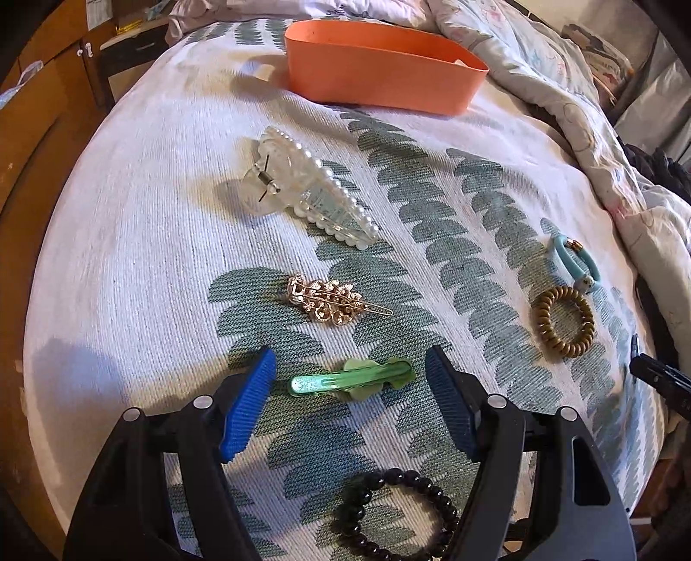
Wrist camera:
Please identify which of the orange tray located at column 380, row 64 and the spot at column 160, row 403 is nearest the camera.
It's the spot at column 160, row 403.

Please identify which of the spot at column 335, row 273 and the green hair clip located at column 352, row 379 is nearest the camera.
It's the green hair clip located at column 352, row 379.

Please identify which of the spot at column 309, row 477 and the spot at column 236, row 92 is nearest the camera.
It's the spot at column 309, row 477.

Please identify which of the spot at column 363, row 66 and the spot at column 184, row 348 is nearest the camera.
It's the spot at column 184, row 348.

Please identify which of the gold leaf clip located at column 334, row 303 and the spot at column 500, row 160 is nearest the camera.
It's the gold leaf clip located at column 334, row 303.

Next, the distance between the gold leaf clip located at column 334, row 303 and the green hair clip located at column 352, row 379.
Close to 3.8 centimetres.

